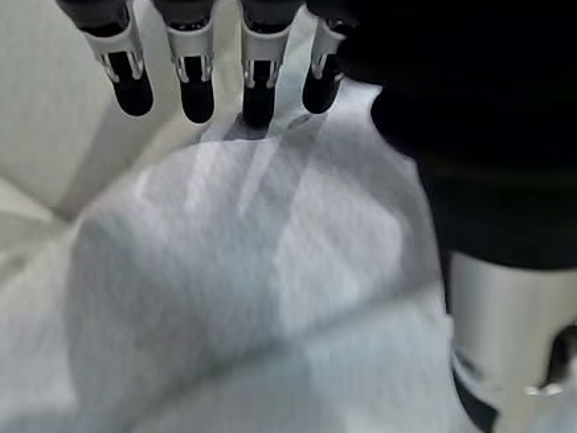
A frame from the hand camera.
What distance is pixel [387, 78] from the camera at, in millimetres?
=> About 61 millimetres.
Please determine how far apart pixel [27, 378] and pixel [387, 78] are. Answer in millimetres.
=> My estimate is 151 millimetres.
At what distance from the camera does pixel [27, 378] appear, in millimetres?
=> Close to 138 millimetres.
Measure pixel [58, 407] to pixel [114, 256], straight line. Answer in millimetres.
=> Best guess: 55 millimetres.
what's the real distance pixel [133, 241] to pixel [274, 229]
Answer in millimetres.
=> 54 millimetres
